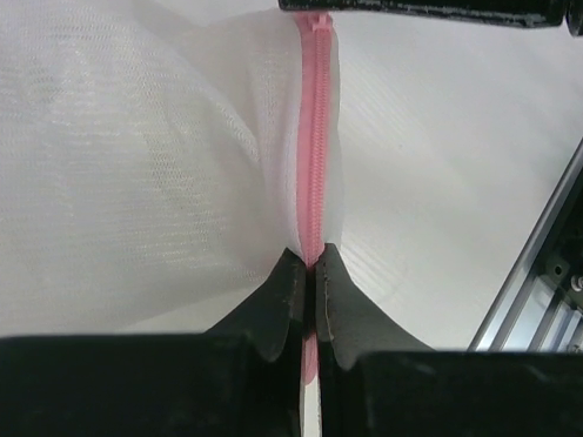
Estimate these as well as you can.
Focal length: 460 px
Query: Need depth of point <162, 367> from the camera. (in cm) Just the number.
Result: 3.4
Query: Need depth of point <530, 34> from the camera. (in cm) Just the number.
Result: 39.2
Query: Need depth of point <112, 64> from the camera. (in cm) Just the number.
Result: 25.2
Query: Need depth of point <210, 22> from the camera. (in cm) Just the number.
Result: 29.1
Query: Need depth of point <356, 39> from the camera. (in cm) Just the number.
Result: 32.8
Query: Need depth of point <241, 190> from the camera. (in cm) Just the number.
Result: 26.9
